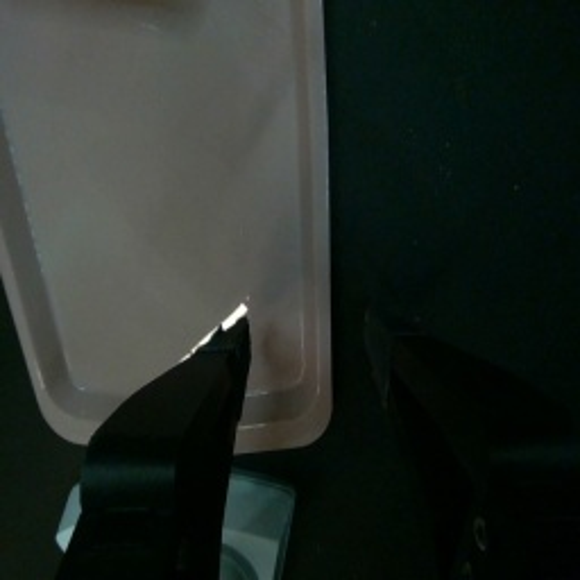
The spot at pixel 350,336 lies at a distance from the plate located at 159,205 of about 9.3 centimeters.
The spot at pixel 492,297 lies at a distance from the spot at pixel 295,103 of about 10.0 centimeters.
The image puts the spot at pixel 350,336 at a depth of 15.6 centimeters.
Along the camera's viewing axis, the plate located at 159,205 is 15.3 centimeters out.
